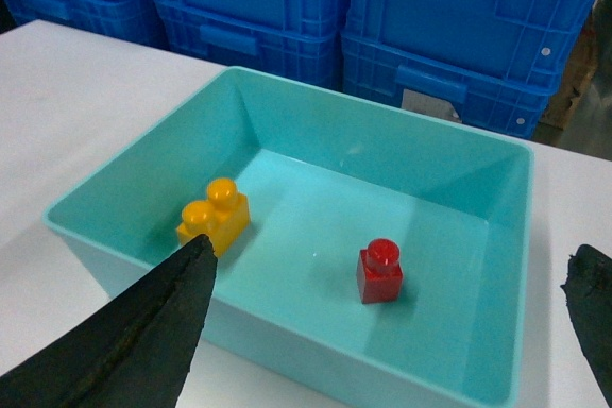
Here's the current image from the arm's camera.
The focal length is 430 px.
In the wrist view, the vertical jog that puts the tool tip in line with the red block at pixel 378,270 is 16.9 cm down.
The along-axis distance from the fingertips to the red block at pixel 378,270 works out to 17.0 cm.
